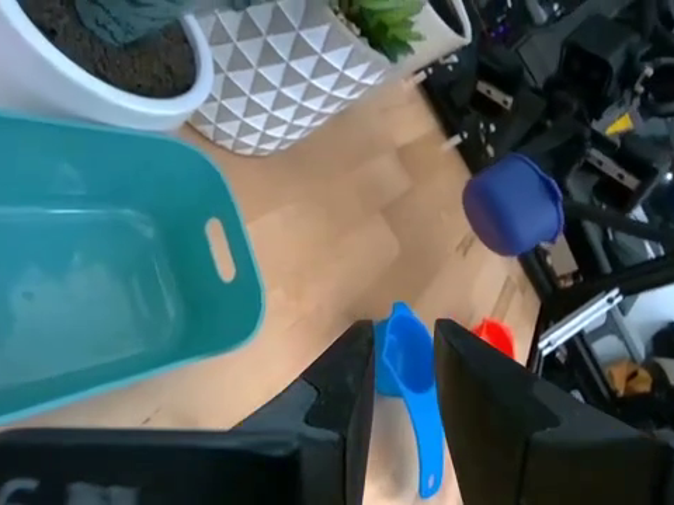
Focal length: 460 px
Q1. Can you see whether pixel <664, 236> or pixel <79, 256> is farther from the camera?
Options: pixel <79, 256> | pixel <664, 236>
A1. pixel <664, 236>

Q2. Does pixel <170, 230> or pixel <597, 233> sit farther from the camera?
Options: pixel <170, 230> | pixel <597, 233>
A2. pixel <597, 233>

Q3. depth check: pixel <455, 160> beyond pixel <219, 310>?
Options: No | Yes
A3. Yes

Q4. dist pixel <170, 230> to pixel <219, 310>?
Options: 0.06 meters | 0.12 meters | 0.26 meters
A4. 0.06 meters

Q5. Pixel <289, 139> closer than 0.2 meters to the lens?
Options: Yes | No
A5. No

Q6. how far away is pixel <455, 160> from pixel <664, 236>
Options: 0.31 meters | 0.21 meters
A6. 0.31 meters

